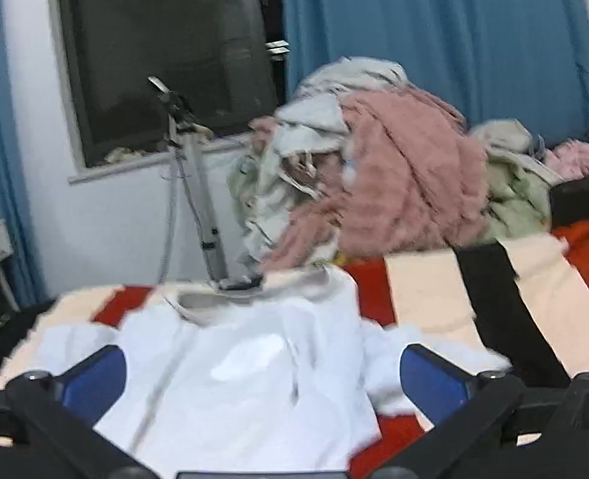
Input: Checking: how far is the surface at (452, 182) from my camera right now (feet)?
Output: 4.0 ft
Input: How far does the camera sit from the surface at (583, 129) (feet)?
Output: 5.5 ft
Input: Guess how far the surface at (491, 41) is from the lens. In feet, please.
Output: 5.2 ft
Input: Less than 4 ft from the camera: is that where the surface at (262, 363) is?
Output: yes
Input: Find the depth of the surface at (557, 174). In feet, please.
Output: 4.2 ft
